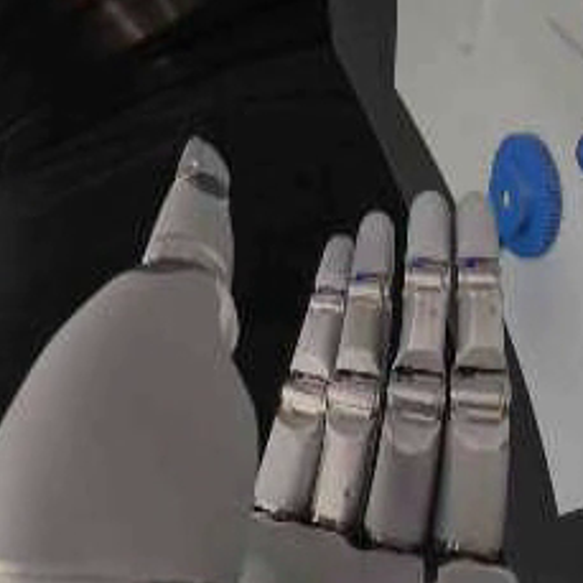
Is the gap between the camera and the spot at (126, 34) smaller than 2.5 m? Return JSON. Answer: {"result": true}
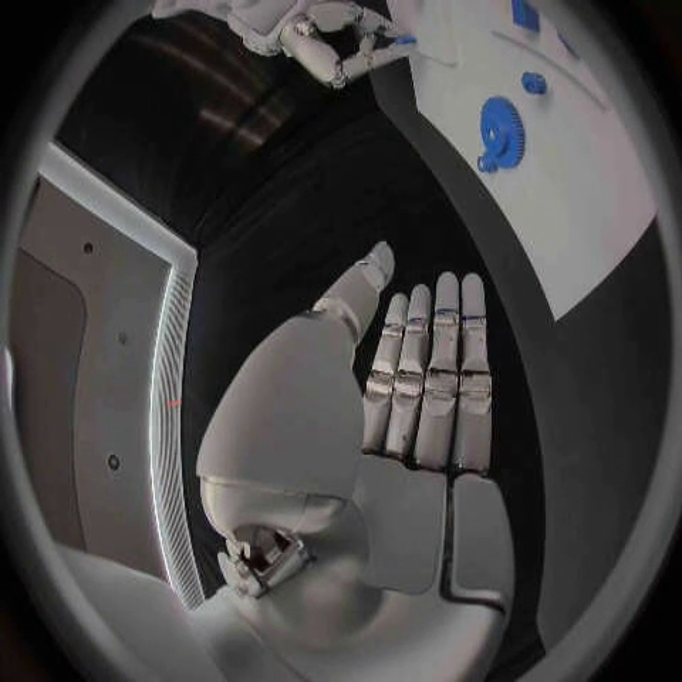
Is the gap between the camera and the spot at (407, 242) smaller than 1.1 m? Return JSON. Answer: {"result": true}
